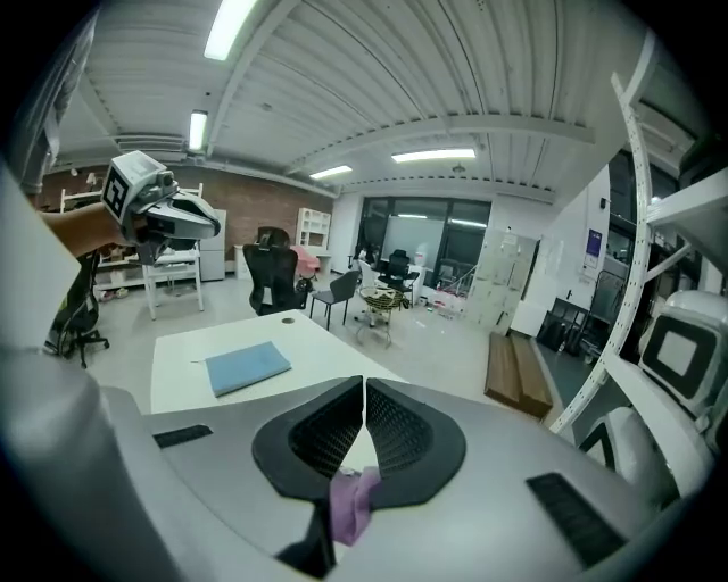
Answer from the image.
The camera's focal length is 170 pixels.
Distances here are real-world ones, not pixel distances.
[INFO] point-to-point distance point (487, 274)–point (515, 241): 0.75 meters.
[INFO] farther object (point (345, 312) | point (441, 360)): Point (345, 312).
[INFO] measured depth of point (487, 274): 2.64 meters.
[INFO] closest to lens, point (298, 227) or point (429, 329): Point (429, 329).
[INFO] camera depth of point (281, 242): 1.30 meters.
[INFO] estimated depth of point (515, 241): 2.24 meters.
[INFO] real distance point (429, 329) to point (281, 242): 2.41 meters.
